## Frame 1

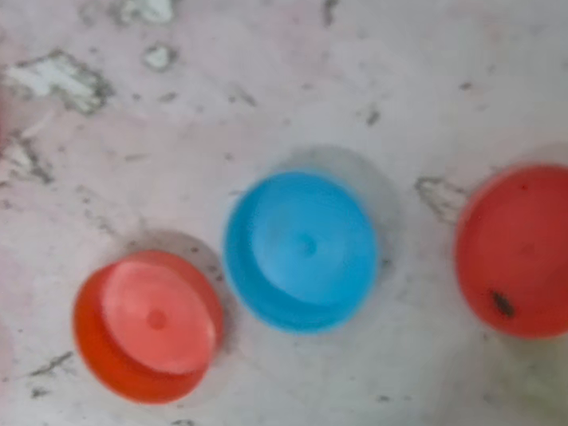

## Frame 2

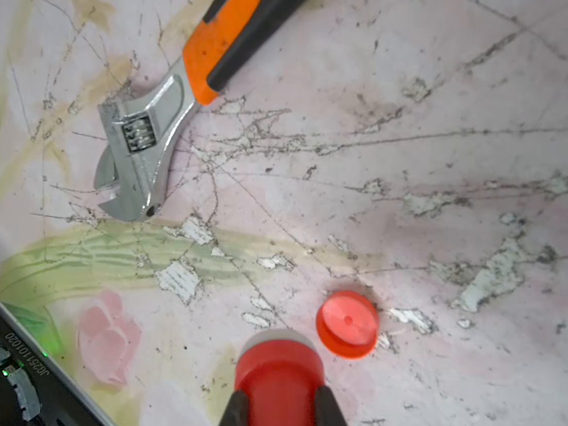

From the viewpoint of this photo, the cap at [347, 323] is 0.148 m away.
